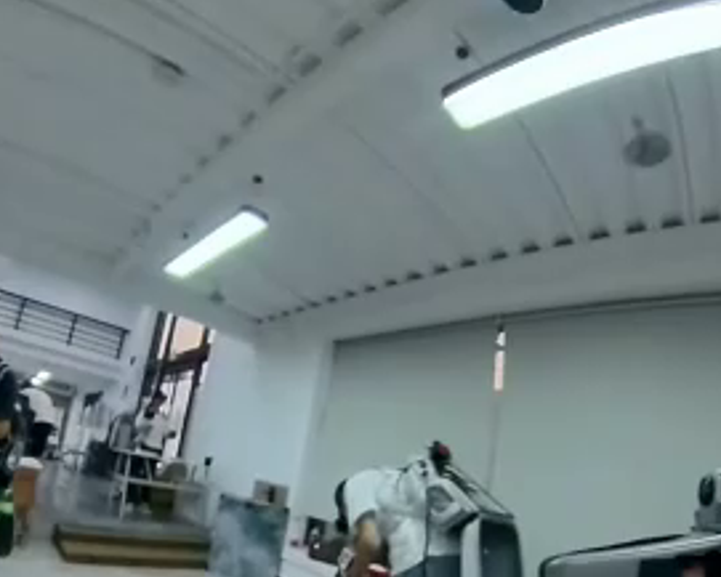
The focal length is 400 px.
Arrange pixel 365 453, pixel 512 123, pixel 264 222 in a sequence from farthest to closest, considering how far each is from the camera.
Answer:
pixel 365 453
pixel 264 222
pixel 512 123

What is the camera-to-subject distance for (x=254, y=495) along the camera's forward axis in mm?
3600

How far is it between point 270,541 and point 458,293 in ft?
8.601

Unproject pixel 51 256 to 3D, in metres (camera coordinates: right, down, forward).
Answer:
(-2.808, -0.505, 3.211)

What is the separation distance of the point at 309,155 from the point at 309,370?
221.0cm

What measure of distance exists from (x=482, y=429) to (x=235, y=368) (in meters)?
2.989

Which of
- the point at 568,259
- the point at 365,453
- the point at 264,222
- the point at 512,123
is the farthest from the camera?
the point at 365,453

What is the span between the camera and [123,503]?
123.27 inches

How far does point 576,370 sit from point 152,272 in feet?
12.214

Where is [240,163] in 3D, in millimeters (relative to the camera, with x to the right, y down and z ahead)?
(-648, -744, 2354)

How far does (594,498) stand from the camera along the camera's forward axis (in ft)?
7.589

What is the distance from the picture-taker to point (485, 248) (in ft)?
10.070

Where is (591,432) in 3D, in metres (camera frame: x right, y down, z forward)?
(1.560, 0.820, 2.528)

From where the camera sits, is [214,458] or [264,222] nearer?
[264,222]

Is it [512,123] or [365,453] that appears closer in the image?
[512,123]

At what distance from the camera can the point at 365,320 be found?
12.156ft

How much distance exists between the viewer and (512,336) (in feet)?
10.321

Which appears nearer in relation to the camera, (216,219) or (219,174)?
(219,174)

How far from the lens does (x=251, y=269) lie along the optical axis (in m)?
3.646

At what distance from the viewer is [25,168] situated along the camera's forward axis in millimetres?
2357

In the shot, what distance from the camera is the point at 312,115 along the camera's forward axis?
1.995m

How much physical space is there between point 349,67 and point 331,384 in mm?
2846

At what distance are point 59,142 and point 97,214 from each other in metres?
0.813
